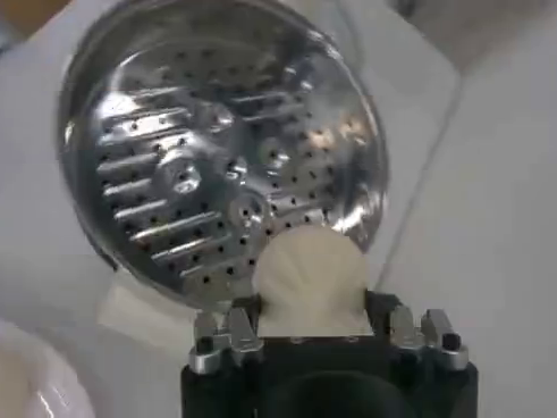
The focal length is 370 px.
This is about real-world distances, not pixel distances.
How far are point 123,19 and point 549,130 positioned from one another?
0.51m

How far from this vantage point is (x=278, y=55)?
16.46 inches

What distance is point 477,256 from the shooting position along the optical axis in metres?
0.45

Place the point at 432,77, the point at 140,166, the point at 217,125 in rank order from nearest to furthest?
the point at 140,166, the point at 217,125, the point at 432,77

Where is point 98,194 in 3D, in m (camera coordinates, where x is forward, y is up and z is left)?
(0.336, 0.012, 0.160)

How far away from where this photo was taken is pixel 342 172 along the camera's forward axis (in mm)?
417

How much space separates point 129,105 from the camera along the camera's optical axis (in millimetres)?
364

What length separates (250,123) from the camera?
408 mm

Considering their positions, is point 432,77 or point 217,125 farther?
point 432,77

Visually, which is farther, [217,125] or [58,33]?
[58,33]

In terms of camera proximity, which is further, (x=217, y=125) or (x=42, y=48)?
(x=42, y=48)

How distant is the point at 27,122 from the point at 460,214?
590 millimetres

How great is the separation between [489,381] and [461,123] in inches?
19.31

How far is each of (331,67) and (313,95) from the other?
4.3 centimetres

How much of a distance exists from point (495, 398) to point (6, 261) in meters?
0.53

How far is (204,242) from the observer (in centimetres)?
36.6

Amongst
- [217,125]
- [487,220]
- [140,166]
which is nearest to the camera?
[140,166]

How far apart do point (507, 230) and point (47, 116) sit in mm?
590

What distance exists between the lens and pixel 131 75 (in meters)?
0.37

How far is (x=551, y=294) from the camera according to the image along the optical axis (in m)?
0.34

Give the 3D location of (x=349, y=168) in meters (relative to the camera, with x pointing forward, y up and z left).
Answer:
(0.409, 0.045, -0.080)

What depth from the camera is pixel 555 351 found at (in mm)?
304

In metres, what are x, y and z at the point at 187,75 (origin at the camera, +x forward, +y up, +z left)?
(0.394, 0.139, 0.094)
